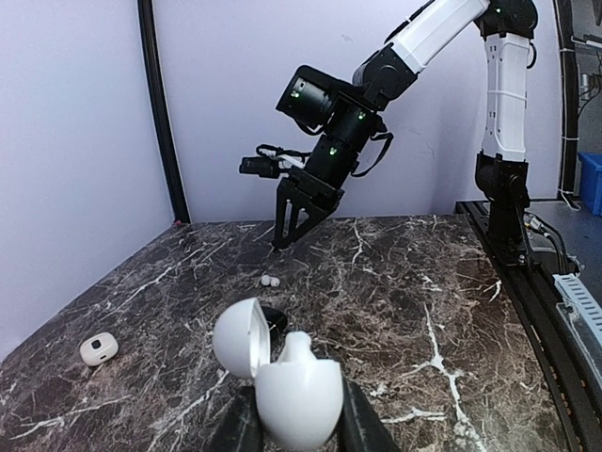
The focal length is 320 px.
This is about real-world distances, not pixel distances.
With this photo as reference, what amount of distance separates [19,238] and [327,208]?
1.691 ft

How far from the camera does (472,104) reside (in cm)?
59.3

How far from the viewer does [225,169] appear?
814 mm

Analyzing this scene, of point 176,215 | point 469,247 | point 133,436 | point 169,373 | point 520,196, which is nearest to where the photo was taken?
point 133,436

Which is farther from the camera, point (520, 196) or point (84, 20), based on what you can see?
point (84, 20)

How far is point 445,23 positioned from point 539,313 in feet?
1.26

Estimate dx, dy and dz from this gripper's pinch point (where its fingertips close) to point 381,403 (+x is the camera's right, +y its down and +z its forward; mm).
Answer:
(77, 104, 162)

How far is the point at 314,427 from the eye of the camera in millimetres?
70

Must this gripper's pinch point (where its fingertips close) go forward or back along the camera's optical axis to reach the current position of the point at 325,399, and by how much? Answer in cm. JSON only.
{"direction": "back", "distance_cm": 2.0}

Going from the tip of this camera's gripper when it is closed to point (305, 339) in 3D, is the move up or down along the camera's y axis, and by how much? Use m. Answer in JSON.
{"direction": "up", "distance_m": 0.022}

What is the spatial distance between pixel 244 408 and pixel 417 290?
37.7 cm

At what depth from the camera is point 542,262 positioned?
0.40 m

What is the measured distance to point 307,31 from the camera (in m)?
0.63

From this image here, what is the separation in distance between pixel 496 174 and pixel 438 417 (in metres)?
0.35

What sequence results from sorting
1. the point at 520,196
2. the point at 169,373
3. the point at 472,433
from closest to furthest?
the point at 472,433, the point at 169,373, the point at 520,196

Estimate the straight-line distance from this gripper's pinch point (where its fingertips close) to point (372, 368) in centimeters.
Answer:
23.6

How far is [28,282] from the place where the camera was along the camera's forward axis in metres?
0.43

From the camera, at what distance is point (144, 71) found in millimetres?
722

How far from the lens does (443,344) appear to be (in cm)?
30.7

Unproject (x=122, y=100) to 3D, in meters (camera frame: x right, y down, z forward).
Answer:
(-0.410, -0.305, 0.661)

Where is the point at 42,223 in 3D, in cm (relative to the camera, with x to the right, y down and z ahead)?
(-45.7, -0.7, 46.6)

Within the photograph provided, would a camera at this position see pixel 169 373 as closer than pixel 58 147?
Yes

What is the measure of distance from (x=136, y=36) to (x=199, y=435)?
34.64 inches

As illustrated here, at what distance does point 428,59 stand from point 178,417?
49.4cm

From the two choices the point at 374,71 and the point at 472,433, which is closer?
the point at 472,433

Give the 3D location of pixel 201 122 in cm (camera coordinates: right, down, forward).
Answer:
(-23.6, -26.9, 78.1)

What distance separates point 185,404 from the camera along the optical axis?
10.93 inches
